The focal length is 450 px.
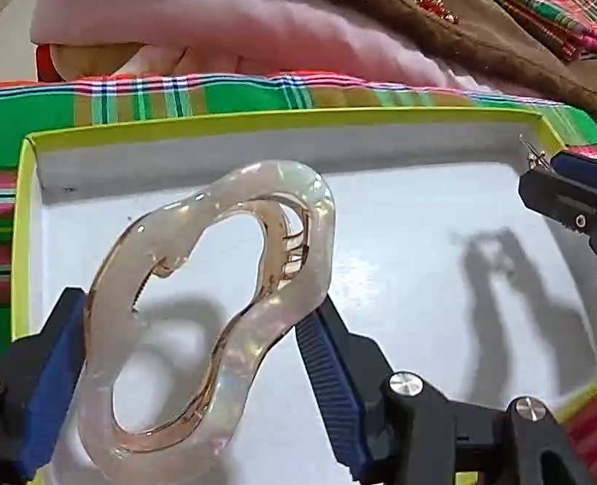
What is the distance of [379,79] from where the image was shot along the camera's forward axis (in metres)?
0.355

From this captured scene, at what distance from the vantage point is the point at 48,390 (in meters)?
0.077

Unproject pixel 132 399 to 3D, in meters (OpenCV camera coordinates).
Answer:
(-0.053, 0.054, 0.138)

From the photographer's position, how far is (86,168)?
16.1 centimetres

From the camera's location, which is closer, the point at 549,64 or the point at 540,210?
the point at 540,210

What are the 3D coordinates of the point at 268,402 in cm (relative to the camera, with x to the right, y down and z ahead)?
(-0.8, 5.6, 15.1)

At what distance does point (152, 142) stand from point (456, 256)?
14.7 cm

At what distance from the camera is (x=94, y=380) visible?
0.323ft

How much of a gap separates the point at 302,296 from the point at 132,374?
0.074m

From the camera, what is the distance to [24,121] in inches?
6.88

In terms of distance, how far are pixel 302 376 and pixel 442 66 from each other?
0.324 m

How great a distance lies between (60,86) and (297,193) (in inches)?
6.00

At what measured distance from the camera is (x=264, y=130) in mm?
182

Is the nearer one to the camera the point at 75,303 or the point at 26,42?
the point at 75,303

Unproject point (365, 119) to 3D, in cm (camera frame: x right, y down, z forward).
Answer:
(3.1, -5.4, 19.7)

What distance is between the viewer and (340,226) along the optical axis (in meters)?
0.197

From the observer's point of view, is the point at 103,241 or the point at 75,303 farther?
the point at 103,241

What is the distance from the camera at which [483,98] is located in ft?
0.961

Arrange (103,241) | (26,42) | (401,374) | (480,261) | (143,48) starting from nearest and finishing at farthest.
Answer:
(401,374)
(103,241)
(480,261)
(143,48)
(26,42)

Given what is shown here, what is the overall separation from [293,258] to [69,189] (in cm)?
10.8

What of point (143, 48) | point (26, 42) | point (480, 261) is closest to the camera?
point (480, 261)

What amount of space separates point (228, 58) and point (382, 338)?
0.843 ft

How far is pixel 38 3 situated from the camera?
1.035 feet
